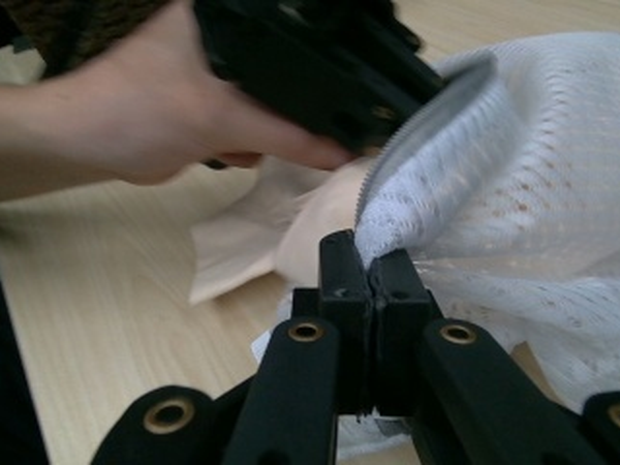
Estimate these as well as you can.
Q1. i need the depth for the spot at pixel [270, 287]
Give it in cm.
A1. 22.9 cm or so.

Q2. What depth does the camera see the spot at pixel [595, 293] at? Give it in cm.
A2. It's 13.0 cm away.

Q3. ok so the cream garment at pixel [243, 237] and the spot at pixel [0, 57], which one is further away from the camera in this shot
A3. The spot at pixel [0, 57] is deeper.

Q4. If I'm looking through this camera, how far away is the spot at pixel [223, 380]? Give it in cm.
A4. 20.0 cm or so.

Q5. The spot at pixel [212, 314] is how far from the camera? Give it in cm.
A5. The camera is 22.4 cm from the spot at pixel [212, 314].

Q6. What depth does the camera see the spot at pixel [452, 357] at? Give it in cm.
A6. Estimated at 6.3 cm.

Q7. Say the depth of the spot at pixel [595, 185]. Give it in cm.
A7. Looks like 12.0 cm.

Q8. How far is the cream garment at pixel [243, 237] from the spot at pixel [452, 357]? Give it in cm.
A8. Approximately 19.0 cm.

